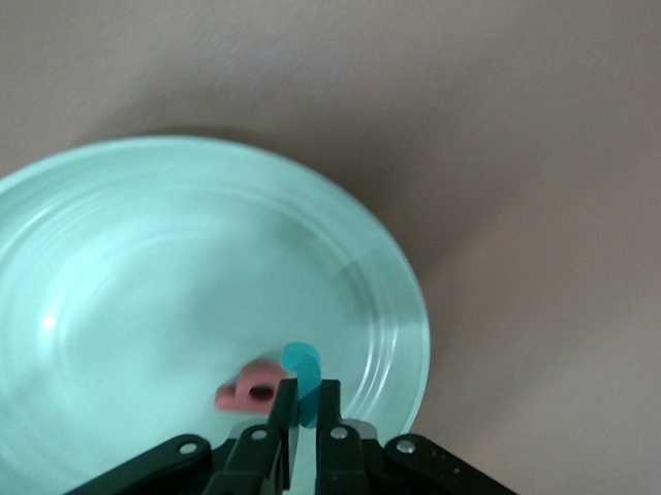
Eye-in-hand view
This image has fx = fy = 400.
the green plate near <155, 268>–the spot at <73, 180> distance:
4.5cm
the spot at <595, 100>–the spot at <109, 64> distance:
19.8cm
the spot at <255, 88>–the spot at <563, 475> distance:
29.1cm
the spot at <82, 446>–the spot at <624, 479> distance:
32.6cm
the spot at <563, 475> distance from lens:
25.5cm
